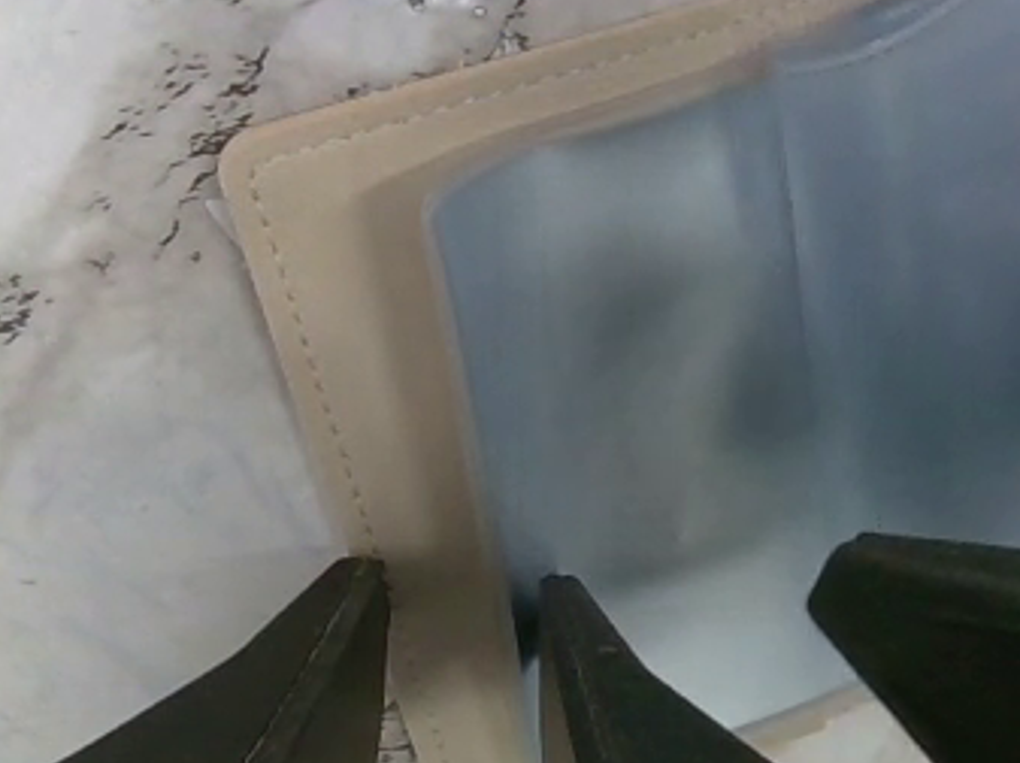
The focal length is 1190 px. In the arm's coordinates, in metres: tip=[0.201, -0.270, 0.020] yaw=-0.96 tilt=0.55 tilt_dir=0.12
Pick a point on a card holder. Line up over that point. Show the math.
Card holder: at (737, 383)
Where the gripper would land: (442, 589)
Gap right in the picture ~ 0.037 m
Gap up in the picture ~ 0.025 m
Picture right, in the arm's axes = (cos(yaw), sin(yaw)) = (cos(-0.96), sin(-0.96)) = (0.574, -0.819)
Picture up, in the arm's axes = (-sin(yaw), cos(yaw)) = (0.819, 0.574)
Move = gap right * picture right + gap up * picture up = 0.037 * (0.574, -0.819) + 0.025 * (0.819, 0.574) = (0.042, -0.016) m
New position = tip + move = (0.201, -0.270) + (0.042, -0.016) = (0.243, -0.286) m
Length of the move = sqrt(0.042**2 + (-0.016)**2) = 0.045 m
Lined up to begin with (within 0.02 m)? 0.045 >= 0.02, so no
